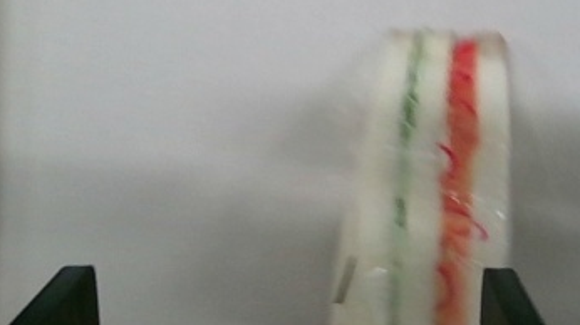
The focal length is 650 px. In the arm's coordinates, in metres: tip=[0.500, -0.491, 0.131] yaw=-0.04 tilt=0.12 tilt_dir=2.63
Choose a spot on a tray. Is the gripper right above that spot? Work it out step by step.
Tray: at (183, 2)
Where the gripper would land: (342, 157)
Offset right in the picture ~ -0.069 m
Offset up in the picture ~ 0.068 m
Picture right, in the arm's axes = (cos(yaw), sin(yaw)) = (cos(-0.04), sin(-0.04)) = (0.999, -0.040)
Picture up, in the arm's axes = (-sin(yaw), cos(yaw)) = (0.040, 0.999)
Move = offset right * picture right + offset up * picture up = -0.069 * (0.999, -0.040) + 0.068 * (0.040, 0.999) = (-0.066, 0.071) m
Goal = tip + move = (0.500, -0.491) + (-0.066, 0.071) = (0.434, -0.420) m
Distance to move = sqrt((-0.066)**2 + 0.071**2) = 0.097 m
Lined up (within 0.02 m)? 0.097 >= 0.02, so no
